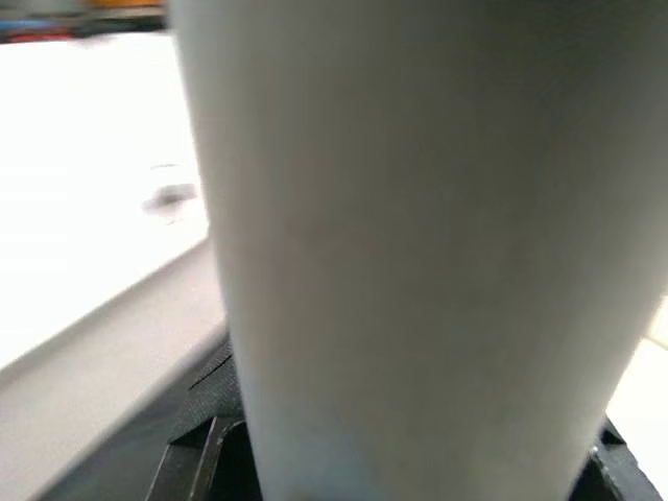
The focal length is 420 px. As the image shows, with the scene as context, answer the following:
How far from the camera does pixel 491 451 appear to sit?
5.2cm

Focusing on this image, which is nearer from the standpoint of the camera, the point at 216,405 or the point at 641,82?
the point at 641,82

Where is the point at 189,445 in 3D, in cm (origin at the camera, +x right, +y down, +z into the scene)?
(-2.4, 3.2, 6.7)

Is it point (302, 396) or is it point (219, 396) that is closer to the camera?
point (302, 396)

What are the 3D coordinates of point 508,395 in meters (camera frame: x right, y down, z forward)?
(0.020, 0.017, 0.048)

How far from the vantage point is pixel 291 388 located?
49mm

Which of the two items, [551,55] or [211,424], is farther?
[211,424]

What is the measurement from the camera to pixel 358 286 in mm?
46

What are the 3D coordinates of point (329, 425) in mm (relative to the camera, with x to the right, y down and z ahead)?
(-1, 22, 50)

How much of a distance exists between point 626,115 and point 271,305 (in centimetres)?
4.0

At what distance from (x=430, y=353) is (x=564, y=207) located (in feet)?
0.069

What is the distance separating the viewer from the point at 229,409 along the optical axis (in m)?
0.069

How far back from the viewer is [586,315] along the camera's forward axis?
0.148ft

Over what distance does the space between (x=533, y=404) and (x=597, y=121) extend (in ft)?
0.105

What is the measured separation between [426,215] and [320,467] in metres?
0.035

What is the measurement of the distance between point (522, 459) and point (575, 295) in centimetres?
2.5

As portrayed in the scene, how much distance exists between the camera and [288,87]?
3.9cm

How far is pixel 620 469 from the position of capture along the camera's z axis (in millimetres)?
63

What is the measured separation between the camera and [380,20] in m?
0.038

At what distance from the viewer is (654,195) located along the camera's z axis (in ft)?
0.137
